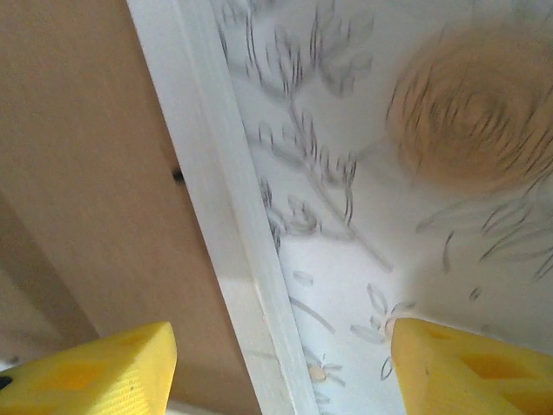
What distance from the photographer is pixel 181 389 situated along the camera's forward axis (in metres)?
0.170

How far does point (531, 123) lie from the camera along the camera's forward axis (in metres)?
0.072

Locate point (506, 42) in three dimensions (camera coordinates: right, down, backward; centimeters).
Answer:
(4.7, -3.4, -6.9)

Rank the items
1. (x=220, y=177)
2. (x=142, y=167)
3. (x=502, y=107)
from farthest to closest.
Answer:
(x=142, y=167), (x=220, y=177), (x=502, y=107)

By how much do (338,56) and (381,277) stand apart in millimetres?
63

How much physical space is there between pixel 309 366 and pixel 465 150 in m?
0.094

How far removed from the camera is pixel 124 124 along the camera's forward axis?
0.115 m

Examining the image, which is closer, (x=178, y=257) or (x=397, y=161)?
(x=397, y=161)

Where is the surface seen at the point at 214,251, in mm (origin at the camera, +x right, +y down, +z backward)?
(-19, 14, -107)

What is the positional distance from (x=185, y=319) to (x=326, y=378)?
0.204ft

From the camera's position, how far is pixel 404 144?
85 mm

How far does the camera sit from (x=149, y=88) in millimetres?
105

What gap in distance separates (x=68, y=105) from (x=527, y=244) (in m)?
0.150

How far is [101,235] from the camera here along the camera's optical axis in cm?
14.5

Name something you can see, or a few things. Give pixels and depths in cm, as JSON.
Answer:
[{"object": "white rail", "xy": [216, 216], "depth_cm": 10.2}]

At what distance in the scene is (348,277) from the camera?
0.347 feet

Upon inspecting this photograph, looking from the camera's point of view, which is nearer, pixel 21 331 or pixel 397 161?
pixel 397 161

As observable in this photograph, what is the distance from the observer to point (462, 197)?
8.3 cm
